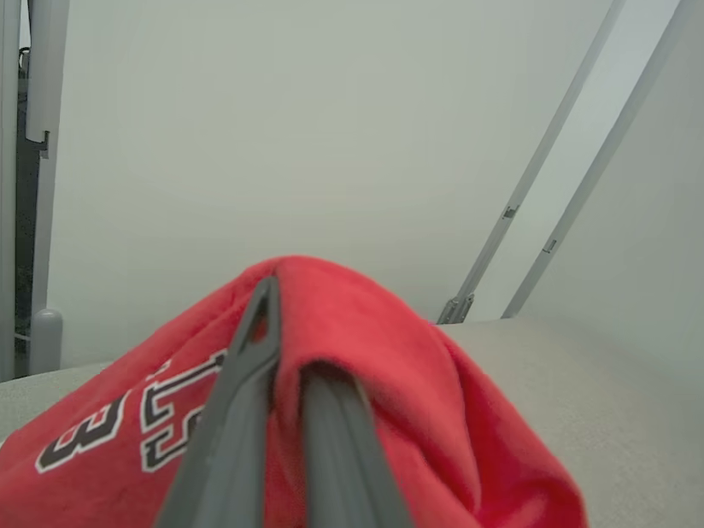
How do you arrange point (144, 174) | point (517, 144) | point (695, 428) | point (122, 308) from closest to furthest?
point (144, 174)
point (122, 308)
point (695, 428)
point (517, 144)

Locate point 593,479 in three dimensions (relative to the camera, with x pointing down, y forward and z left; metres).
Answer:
(0.226, 0.465, -0.251)

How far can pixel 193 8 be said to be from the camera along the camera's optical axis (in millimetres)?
466

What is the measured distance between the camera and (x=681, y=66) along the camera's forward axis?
881 mm

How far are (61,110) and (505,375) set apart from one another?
65.6 cm

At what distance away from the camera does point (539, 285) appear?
1.13 m

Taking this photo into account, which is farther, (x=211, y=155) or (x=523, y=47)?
(x=523, y=47)

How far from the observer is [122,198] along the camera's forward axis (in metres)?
0.53

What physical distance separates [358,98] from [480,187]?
0.45 metres

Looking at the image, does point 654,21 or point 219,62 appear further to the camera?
point 654,21

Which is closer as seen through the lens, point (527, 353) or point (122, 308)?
point (122, 308)

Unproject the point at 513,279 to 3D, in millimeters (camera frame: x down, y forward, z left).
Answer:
(42, 1183, -424)

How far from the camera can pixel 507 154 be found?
3.310ft

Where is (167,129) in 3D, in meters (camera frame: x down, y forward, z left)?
(-0.177, 0.519, 0.241)

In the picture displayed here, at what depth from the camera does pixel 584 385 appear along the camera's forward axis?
2.193 ft

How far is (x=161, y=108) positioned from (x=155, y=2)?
0.12 m

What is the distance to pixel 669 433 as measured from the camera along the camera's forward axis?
2.078ft

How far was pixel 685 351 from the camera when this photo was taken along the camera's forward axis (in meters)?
0.87

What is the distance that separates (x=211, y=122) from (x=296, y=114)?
0.441 feet

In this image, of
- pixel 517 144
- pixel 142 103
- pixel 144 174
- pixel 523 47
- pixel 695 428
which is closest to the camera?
pixel 142 103

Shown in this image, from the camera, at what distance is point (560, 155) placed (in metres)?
1.06

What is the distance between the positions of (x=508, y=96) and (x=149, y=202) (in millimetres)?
733

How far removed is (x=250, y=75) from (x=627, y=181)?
0.83 m
